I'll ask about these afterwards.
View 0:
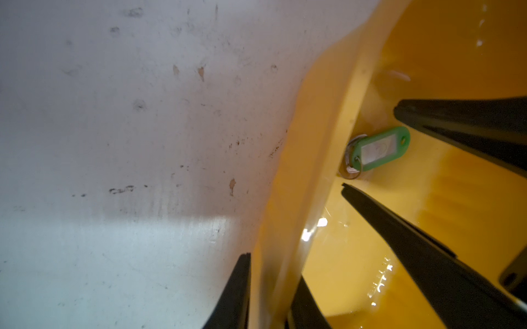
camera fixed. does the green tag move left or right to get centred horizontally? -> left
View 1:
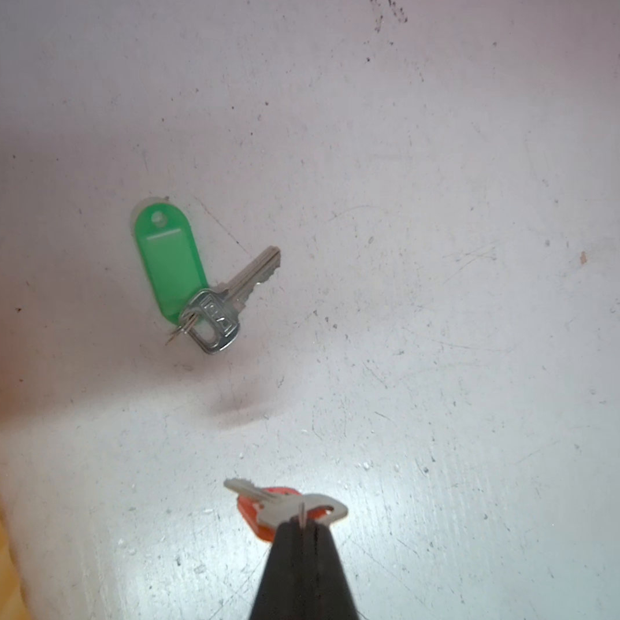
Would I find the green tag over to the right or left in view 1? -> left
